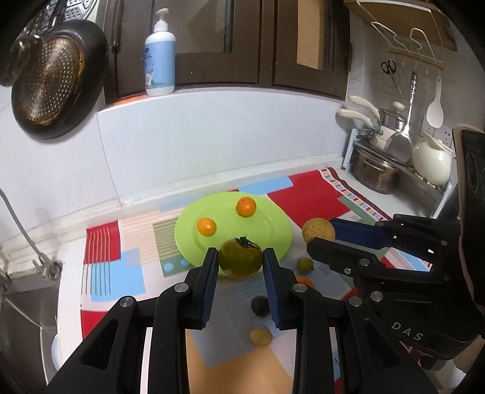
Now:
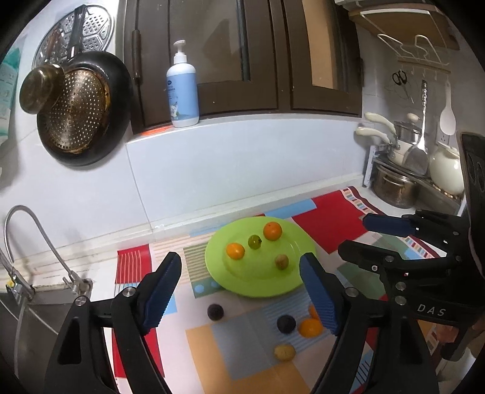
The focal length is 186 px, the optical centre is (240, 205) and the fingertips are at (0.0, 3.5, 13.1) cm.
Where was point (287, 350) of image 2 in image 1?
[263, 335]
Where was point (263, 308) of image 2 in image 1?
[236, 289]
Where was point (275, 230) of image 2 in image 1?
[249, 206]
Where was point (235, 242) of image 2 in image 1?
[206, 217]
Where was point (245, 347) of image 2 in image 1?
[217, 330]
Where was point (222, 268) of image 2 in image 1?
[193, 244]
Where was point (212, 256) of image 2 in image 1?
[182, 232]
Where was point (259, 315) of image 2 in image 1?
[232, 296]
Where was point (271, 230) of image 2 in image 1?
[244, 206]
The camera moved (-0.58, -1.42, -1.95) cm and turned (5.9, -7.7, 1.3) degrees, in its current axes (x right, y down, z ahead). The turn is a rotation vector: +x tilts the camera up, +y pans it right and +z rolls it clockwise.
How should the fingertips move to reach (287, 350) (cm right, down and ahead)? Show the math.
Same point in image 1: (263, 335)
Lens distortion: too large to triangulate
Depth ≈ 18.1 cm
Right of the camera ≈ 6.1 cm
Down from the camera ≈ 18.8 cm
From the fingertips = (right, down, depth) − fingertips = (6.1, 18.8, 18.1) − (0.0, 3.5, 13.1) = (6.1, 15.3, 5.0) cm
Between the fingers? no
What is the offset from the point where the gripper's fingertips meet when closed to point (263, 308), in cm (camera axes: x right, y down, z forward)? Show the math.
Same point in image 1: (236, 289)
Lens distortion: too large to triangulate
Depth ≈ 26.4 cm
Right of the camera ≈ 3.7 cm
Down from the camera ≈ 16.5 cm
From the fingertips = (right, down, depth) − fingertips = (3.7, 16.5, 26.4) − (0.0, 3.5, 13.1) = (3.7, 13.0, 13.3) cm
Between the fingers? no
